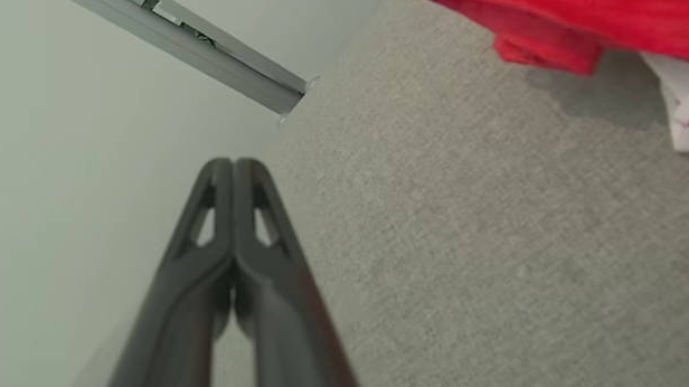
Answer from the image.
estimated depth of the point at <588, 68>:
6.9 in.
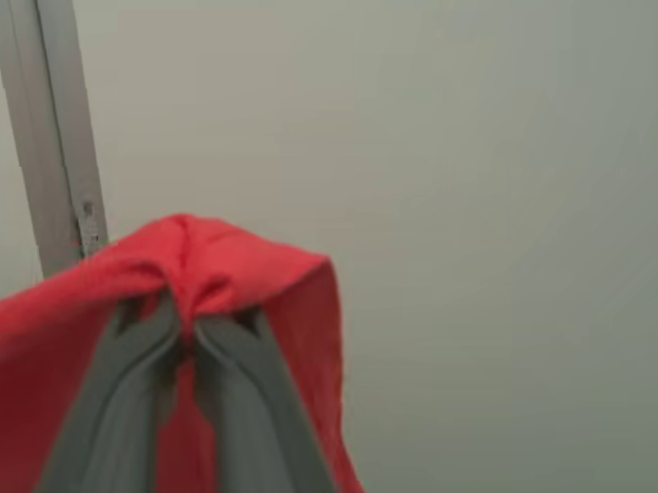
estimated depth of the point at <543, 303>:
20.6 in.
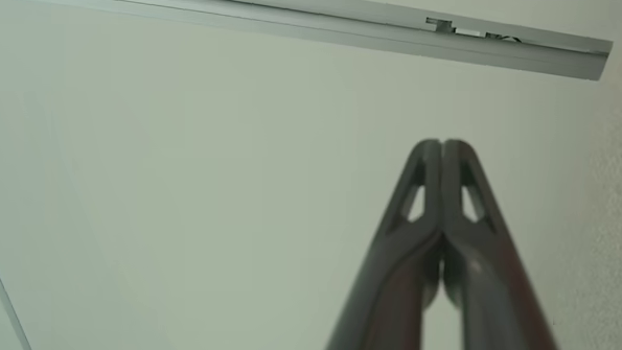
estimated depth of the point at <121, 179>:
38.1 in.
